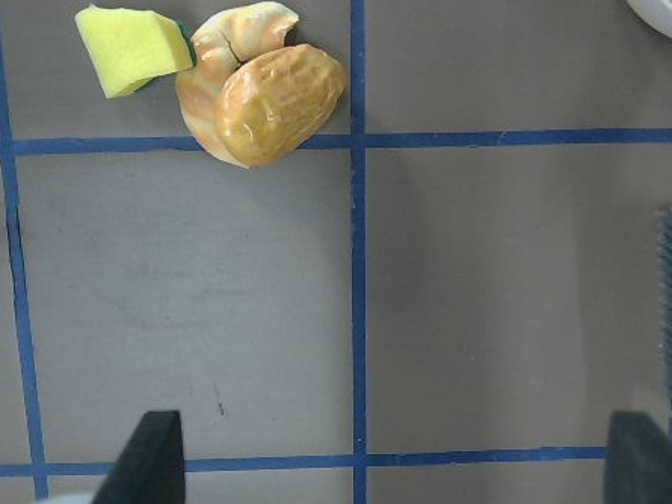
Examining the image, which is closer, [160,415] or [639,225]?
[160,415]

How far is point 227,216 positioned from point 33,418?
200mm

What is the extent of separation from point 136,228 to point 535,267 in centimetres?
27.9

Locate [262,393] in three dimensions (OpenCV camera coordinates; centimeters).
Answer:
(-5.3, 10.1, 49.7)

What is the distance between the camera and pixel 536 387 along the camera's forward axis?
19.72 inches

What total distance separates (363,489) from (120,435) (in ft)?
0.587

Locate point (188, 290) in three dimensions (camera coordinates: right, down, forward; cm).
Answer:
(-10.3, 2.7, 48.8)

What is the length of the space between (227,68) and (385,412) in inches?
10.24

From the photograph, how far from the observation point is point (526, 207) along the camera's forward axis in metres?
0.489

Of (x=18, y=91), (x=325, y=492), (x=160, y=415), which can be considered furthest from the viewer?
(x=325, y=492)

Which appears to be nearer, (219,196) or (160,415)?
(160,415)

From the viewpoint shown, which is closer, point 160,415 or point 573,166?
point 160,415

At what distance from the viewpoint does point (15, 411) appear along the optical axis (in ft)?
1.617

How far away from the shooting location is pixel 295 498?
0.504 meters

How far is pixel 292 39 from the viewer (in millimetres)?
462

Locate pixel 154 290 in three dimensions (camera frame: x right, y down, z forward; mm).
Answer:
(-126, 27, 487)

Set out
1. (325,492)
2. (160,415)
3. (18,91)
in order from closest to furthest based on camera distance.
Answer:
(160,415), (18,91), (325,492)

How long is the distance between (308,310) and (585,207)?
0.207 metres

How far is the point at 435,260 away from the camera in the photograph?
491 millimetres

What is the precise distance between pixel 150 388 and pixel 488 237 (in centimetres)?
26.2

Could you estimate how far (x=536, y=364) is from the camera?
1.639 feet

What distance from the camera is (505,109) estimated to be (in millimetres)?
480

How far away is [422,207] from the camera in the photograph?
486 millimetres
